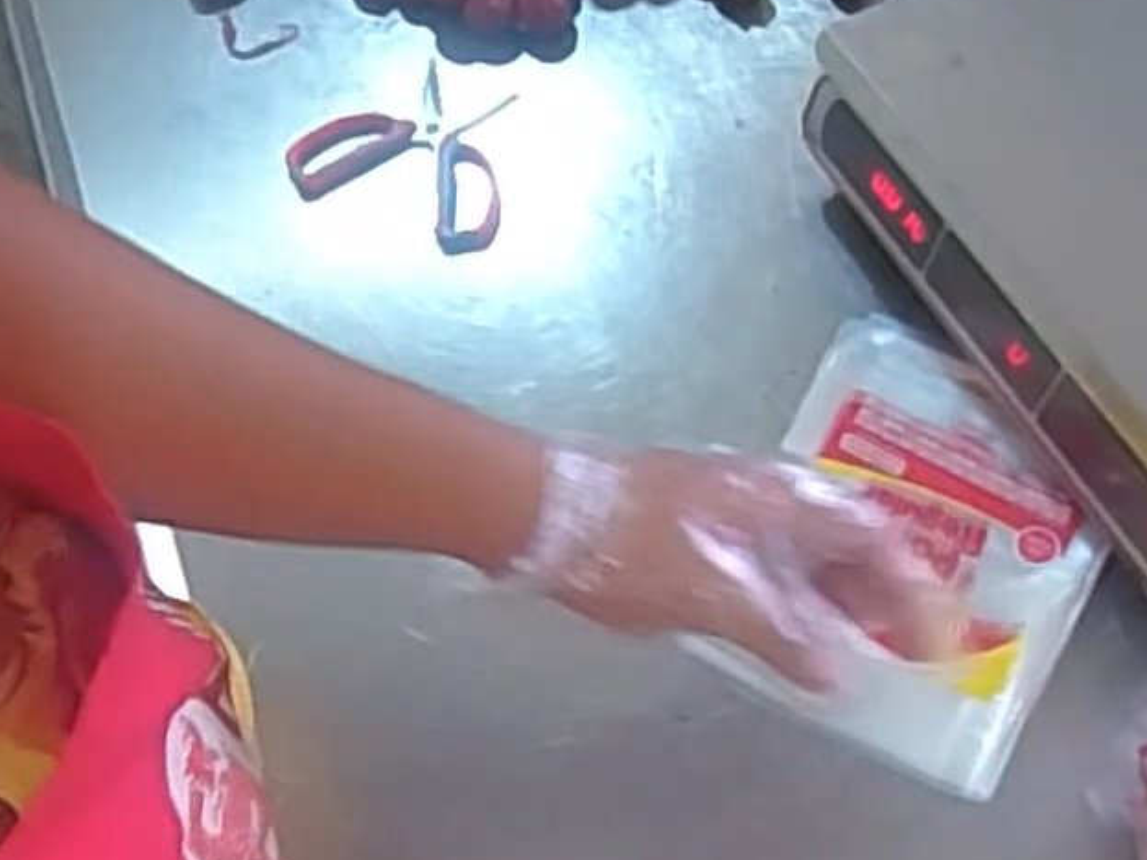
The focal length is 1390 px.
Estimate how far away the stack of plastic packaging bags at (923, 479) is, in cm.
69.0
